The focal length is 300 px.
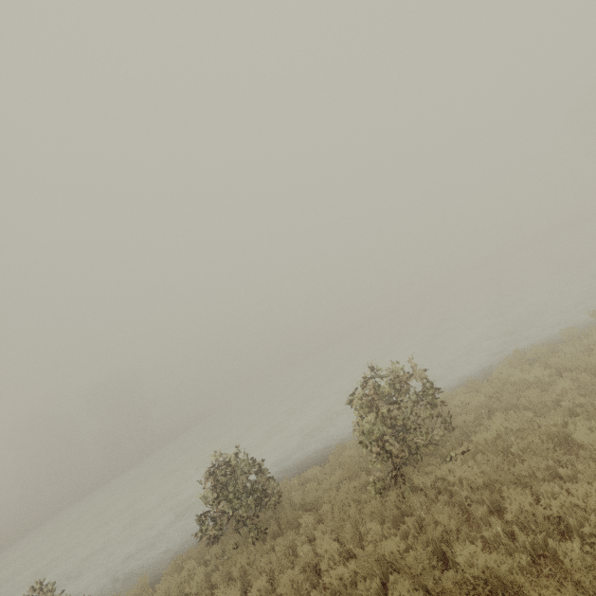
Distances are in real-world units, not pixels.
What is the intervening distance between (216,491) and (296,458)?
20.2 feet

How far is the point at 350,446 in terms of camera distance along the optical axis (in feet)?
39.3

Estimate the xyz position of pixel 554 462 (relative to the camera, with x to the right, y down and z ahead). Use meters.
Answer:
(5.10, 3.28, 6.00)

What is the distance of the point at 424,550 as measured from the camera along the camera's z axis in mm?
5507

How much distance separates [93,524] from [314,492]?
22.8 meters

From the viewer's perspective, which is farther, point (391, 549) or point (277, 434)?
point (277, 434)

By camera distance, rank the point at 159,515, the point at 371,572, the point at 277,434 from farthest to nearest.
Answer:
the point at 277,434, the point at 159,515, the point at 371,572

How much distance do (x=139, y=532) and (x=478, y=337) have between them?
69.1 ft

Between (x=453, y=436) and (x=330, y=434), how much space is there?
7.49 meters

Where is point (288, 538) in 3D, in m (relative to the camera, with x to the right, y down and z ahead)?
(-0.23, 5.99, 7.57)

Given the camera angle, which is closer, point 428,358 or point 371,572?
point 371,572

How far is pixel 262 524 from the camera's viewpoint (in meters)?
9.08

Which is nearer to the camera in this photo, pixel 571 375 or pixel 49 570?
pixel 571 375

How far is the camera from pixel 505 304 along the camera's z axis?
75.2ft

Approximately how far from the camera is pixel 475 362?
14.0 meters

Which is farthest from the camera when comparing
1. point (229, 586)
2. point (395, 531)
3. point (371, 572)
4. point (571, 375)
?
point (571, 375)

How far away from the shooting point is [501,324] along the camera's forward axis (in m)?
18.0

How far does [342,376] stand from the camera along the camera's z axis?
94.9 feet

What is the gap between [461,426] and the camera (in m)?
8.50

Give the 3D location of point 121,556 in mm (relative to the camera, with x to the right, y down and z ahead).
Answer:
(-7780, 11448, 13538)
